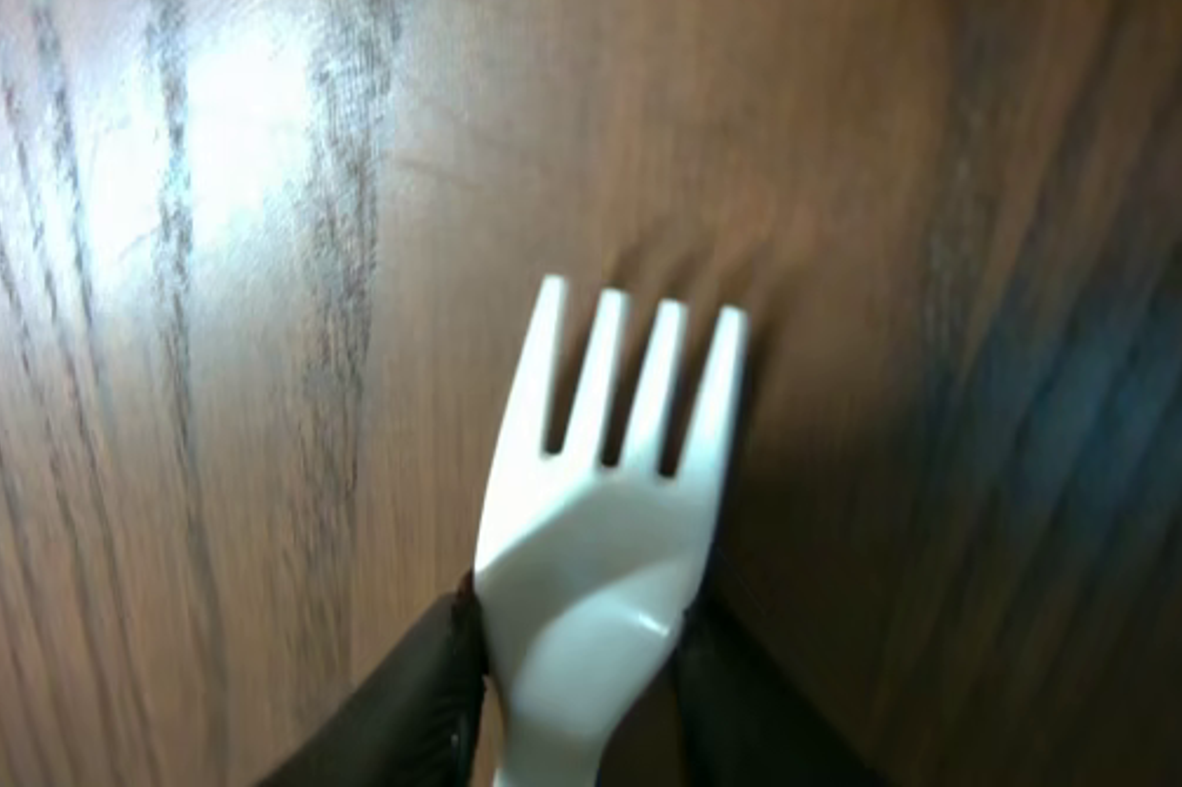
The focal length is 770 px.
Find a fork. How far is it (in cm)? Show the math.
Pixel: (593, 548)
Edge pixels: (483, 520), (704, 564)
Span in the image = √((704 − 483)² + (564 − 520)²) = 225 px
Real span ≈ 2.5 cm
Depth = focal length × real span ÷ span in the image = 770 × 2.5 ÷ 225 = 8.6 cm
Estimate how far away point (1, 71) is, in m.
0.076
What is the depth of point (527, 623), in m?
0.086
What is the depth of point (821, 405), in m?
0.082
